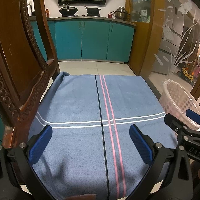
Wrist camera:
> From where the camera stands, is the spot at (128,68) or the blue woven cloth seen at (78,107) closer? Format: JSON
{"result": "blue woven cloth seen at (78,107)"}
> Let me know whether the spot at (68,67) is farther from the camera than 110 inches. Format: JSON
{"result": false}
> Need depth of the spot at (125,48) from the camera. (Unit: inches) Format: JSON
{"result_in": 54.8}
